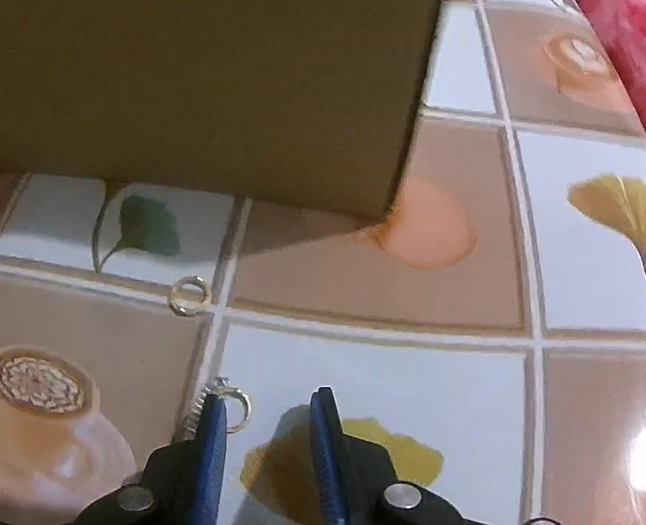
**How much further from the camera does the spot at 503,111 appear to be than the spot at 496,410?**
~6.5 cm

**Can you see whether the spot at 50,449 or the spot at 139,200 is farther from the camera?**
the spot at 139,200

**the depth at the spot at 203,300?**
~14.4 cm

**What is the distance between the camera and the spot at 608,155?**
~17.0 cm

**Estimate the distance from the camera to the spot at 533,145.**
~17.5 cm

